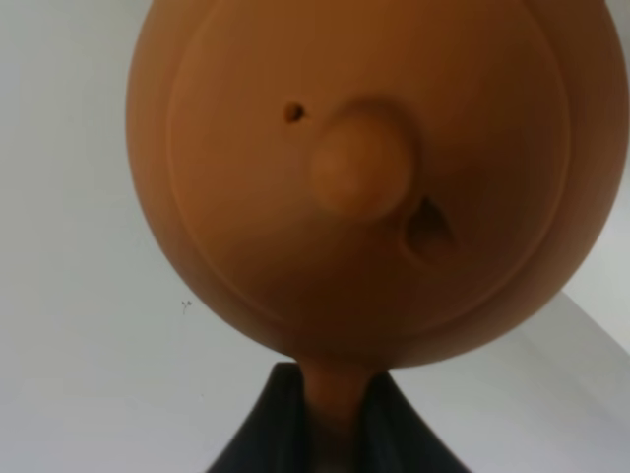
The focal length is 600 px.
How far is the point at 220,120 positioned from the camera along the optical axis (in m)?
0.090

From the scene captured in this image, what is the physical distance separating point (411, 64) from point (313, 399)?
57mm

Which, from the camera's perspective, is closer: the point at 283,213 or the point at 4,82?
the point at 283,213

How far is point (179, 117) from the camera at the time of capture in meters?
0.092

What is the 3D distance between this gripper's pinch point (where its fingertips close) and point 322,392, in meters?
0.022

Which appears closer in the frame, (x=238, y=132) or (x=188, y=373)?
(x=238, y=132)

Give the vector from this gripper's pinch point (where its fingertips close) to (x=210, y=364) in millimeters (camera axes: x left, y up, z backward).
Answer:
(59, -33, -179)

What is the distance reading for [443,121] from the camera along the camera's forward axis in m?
0.086

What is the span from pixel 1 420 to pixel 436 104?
301 mm

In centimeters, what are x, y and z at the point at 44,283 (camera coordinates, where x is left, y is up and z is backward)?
(13.7, -2.2, -30.0)

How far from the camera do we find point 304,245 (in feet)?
0.301

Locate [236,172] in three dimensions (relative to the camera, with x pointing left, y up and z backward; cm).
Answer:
(1.3, 1.0, -9.1)

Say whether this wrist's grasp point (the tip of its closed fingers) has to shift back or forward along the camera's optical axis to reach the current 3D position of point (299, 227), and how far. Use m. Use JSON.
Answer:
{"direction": "back", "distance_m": 0.033}

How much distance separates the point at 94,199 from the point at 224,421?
13.0 cm

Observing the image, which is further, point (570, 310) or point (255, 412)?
point (570, 310)

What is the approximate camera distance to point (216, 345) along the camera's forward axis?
303 mm

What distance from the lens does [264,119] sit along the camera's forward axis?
0.290ft

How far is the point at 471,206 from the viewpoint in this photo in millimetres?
92

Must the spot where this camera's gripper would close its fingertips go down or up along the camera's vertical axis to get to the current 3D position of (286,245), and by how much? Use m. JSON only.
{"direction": "up", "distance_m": 0.029}

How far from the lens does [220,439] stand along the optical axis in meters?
0.304

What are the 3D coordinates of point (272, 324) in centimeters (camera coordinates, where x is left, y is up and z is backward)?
(0.8, -1.4, -10.0)

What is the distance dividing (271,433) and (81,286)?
9.34 inches

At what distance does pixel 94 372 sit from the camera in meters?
0.301

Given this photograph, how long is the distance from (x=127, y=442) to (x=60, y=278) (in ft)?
0.293
